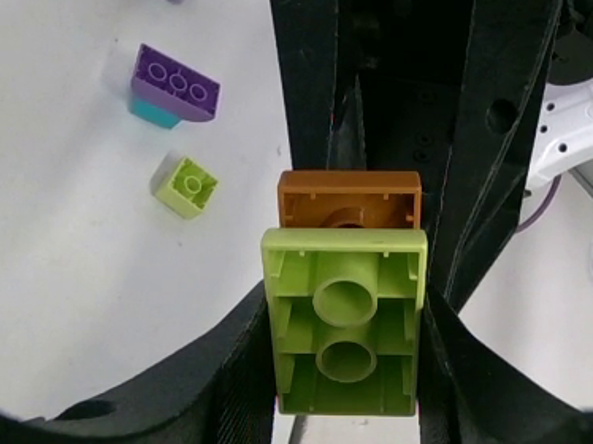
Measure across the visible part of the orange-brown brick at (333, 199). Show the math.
True span ≈ 3.1 cm
Edges: (278, 199), (420, 199)
Span in the image = 420 - 278 = 142 px
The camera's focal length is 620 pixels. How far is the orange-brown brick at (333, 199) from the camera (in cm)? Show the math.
Depth = focal length × true span / span in the image = 620 × 3.1 / 142 = 13.5 cm
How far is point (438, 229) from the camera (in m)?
0.16
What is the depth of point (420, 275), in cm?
12.3
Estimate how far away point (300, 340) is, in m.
0.13
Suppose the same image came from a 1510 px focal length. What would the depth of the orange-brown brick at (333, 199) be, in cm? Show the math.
Depth = focal length × true span / span in the image = 1510 × 3.1 / 142 = 33.0 cm
